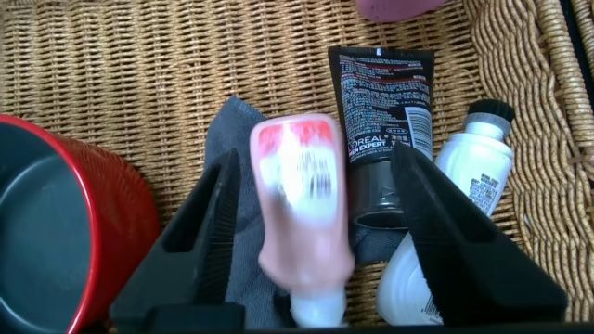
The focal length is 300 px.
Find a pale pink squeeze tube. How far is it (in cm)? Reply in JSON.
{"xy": [306, 260], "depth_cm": 14.8}
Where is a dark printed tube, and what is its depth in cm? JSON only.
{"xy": [382, 77], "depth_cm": 18.0}
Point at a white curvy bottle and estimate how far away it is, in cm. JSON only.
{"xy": [475, 158], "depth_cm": 17.2}
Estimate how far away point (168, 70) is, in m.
0.232
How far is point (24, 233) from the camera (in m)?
0.223
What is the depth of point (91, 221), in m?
0.145
